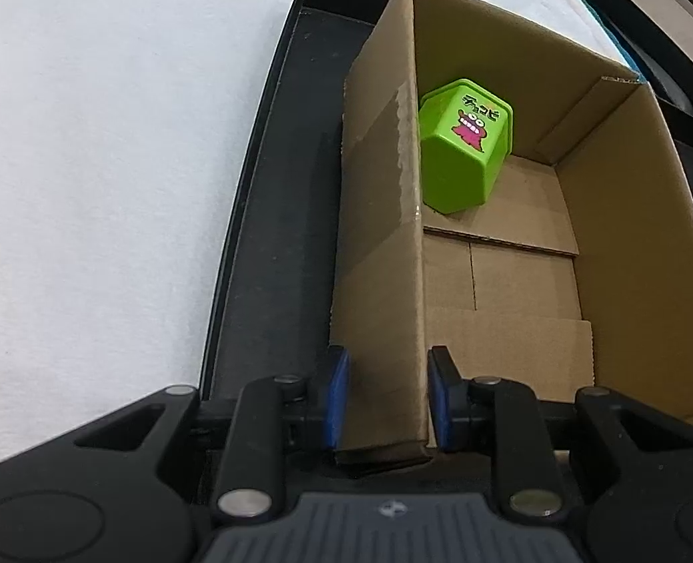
- nearest pick (the surface at (261, 466), the surface at (555, 36)): surface at (261, 466)
- the surface at (391, 161) z distance from camera (cm): 16.8
- range the surface at (391, 161) to the surface at (555, 36) (cm): 13.6
